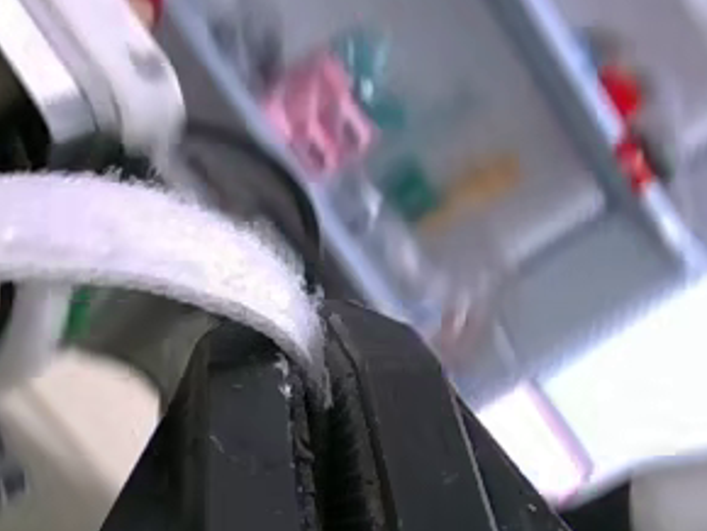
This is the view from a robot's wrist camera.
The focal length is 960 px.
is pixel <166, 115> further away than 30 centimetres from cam no
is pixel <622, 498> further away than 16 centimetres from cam yes
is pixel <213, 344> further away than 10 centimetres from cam no
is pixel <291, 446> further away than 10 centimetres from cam no
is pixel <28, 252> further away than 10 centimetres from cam no
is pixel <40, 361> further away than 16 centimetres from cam yes
